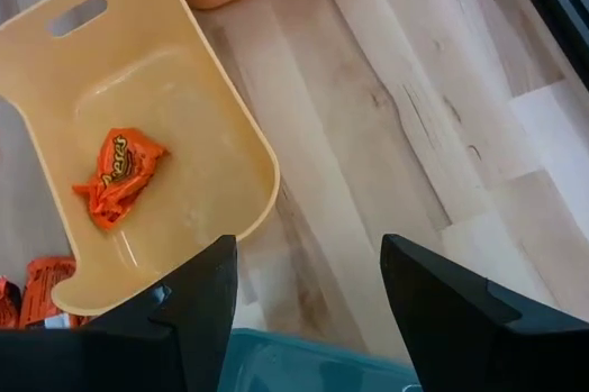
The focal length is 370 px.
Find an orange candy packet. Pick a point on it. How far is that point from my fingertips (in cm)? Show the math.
Where the fingertips would meet: at (319, 254), depth ≈ 10.9 cm
Orange candy packet: at (130, 154), depth ≈ 26.8 cm
Ahead = object depth − fingertip depth = 26.8 − 10.9 = 15.9 cm
Right of the fingertips ≈ -12.3 cm
Down from the fingertips ≈ -4.6 cm
Total distance = √(ahead² + right² + down²) = √(15.9² + (-12.3)² + (-4.6)²) = 20.6 cm
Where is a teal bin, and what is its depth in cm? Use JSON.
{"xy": [278, 366], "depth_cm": 24.2}
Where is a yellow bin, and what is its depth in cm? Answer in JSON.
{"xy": [127, 72], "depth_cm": 30.6}
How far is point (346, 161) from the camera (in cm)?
27.1
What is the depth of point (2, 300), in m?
0.261
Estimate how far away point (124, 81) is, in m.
0.306
